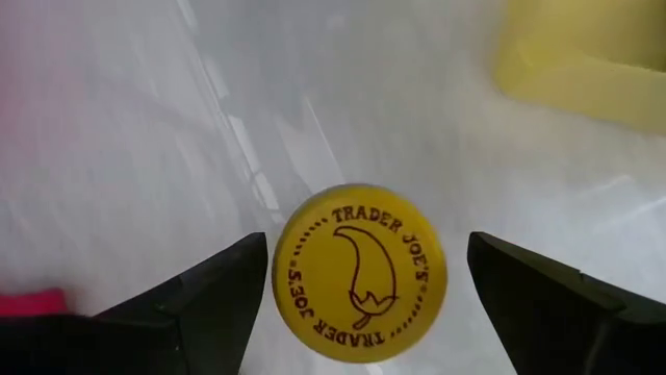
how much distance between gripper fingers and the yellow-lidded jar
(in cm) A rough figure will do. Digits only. 3
